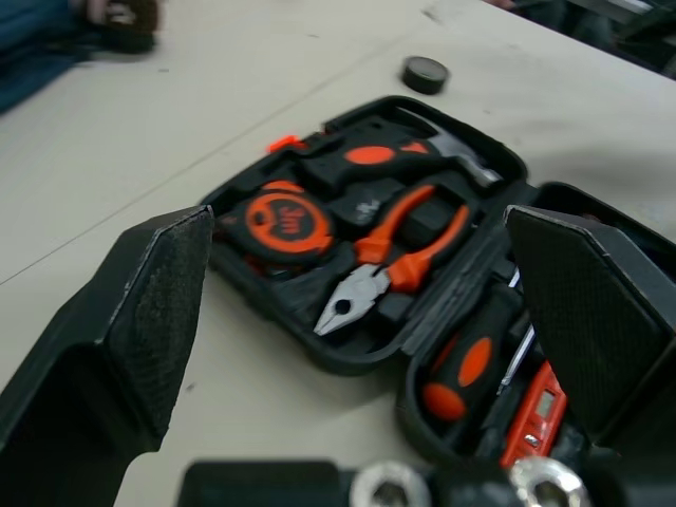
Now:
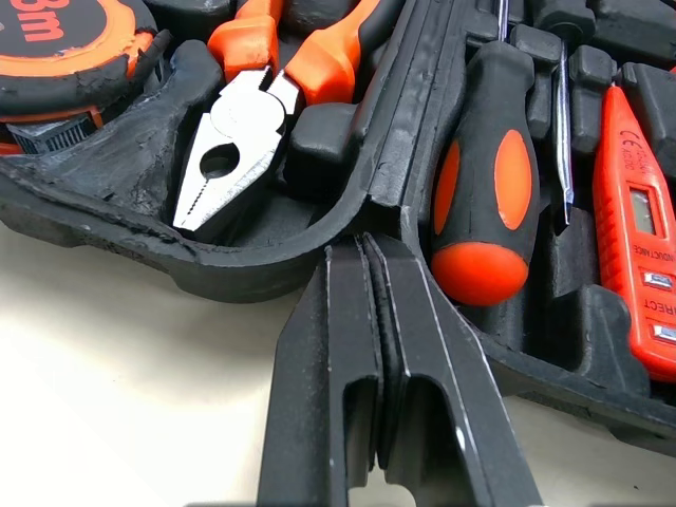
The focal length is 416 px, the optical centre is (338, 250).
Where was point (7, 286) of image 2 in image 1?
[224, 366]
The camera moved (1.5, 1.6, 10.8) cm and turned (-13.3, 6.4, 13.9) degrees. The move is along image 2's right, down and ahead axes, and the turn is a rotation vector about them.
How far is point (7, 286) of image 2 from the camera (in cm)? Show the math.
Same point in image 1: (224, 366)
Lens distortion: small
Corrected for the turn = (224, 366) rotated by (13.3, -6.4, -13.9) degrees = (199, 299)
Parallax in x = 199 - 7 = 192 px
Pixels from centre = 199 - 338 = -139 px
Depth = (focal length * move right - pixels from centre * move ahead) / parallax = (416 * 1.5 - (-139) * 10.8) / 192 = (624 - (-1501.2)) / 192 = 2125.2 / 192 = 11.1 cm
